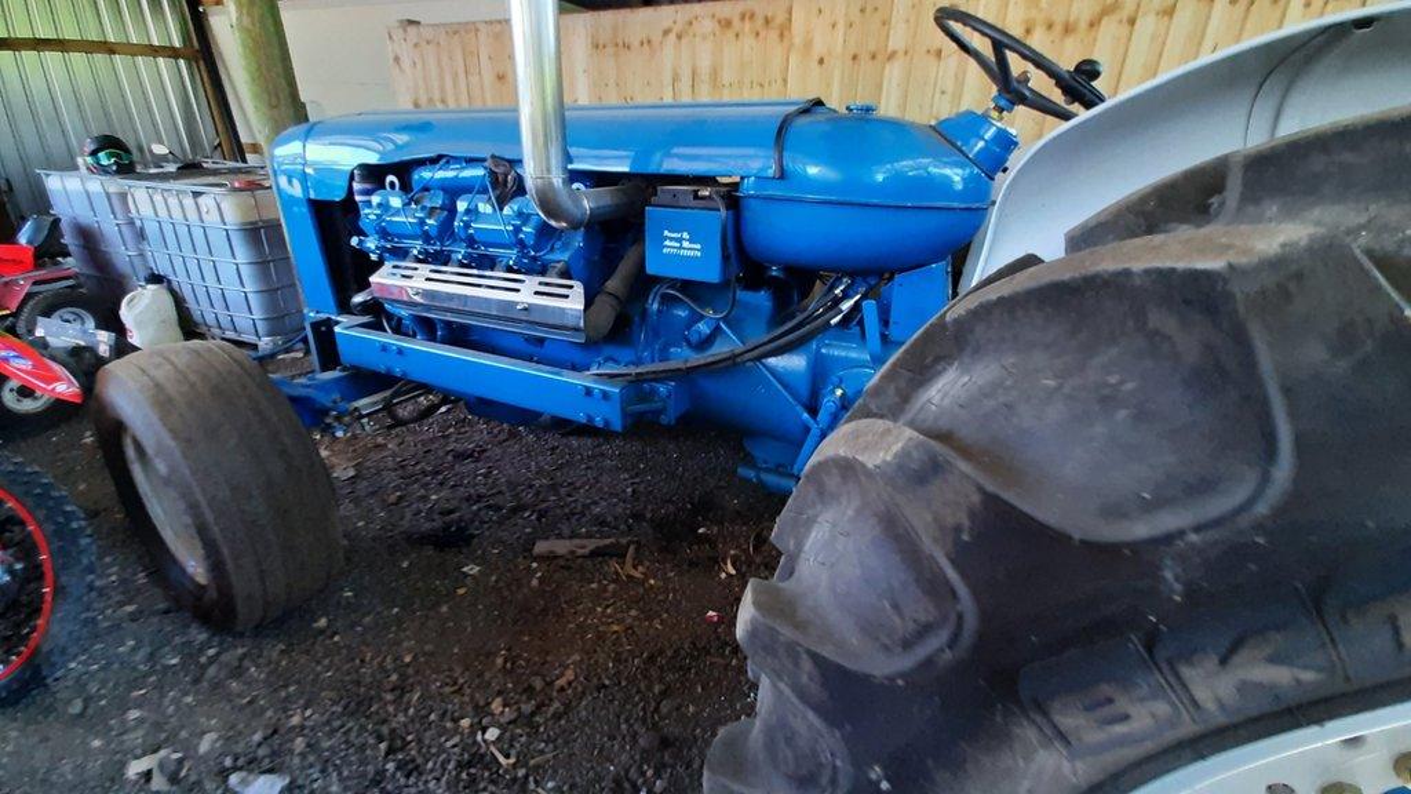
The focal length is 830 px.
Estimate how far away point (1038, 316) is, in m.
1.329
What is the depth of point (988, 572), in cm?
137.0
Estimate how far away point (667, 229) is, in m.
2.995
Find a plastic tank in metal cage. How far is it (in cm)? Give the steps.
Location: (221, 251)
Edges: (164, 177), (288, 338)
Apparent size = sqrt((288 - 164)^2 + (338 - 177)^2) = 203 px
True size: about 122.0 cm
Distance from the camera = focal length * true size / apparent size = 830 * 122.0 / 203 = 498.8 cm
